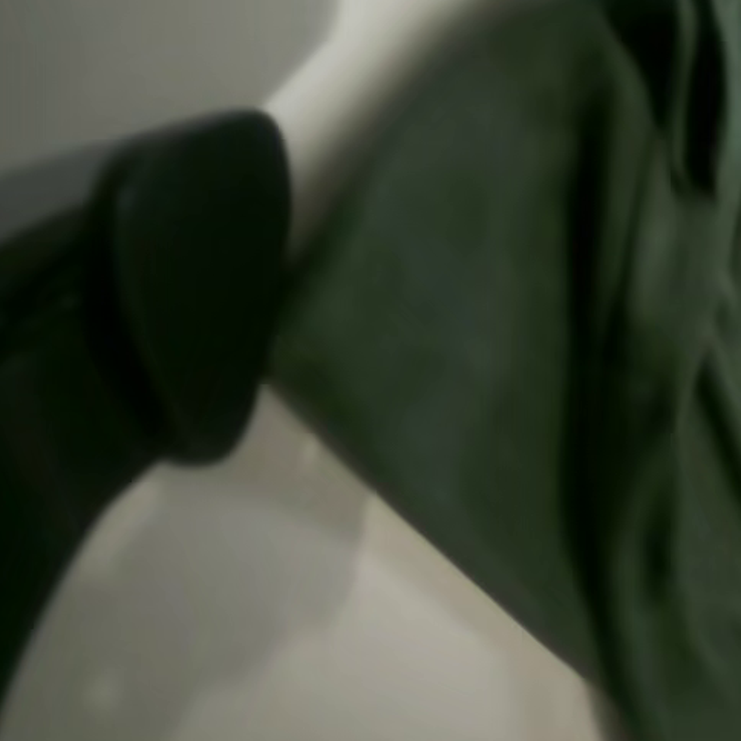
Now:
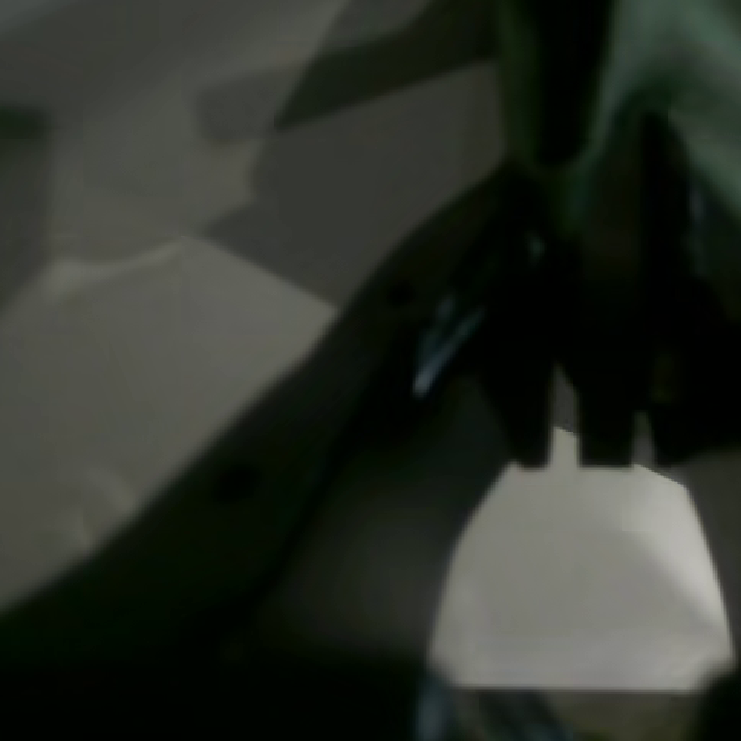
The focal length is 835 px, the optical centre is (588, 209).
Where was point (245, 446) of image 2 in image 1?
on the gripper
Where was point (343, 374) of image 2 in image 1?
on the gripper
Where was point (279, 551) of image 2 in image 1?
on the gripper
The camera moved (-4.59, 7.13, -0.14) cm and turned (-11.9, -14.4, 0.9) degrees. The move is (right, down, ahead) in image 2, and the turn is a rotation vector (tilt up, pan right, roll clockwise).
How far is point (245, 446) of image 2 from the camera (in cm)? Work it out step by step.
Same point in image 1: it moves with the camera, so can't triangulate
Depth by eye: about 6.8 cm
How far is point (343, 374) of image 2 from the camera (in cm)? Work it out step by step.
Same point in image 1: it moves with the camera, so can't triangulate
Depth by eye: about 7.5 cm
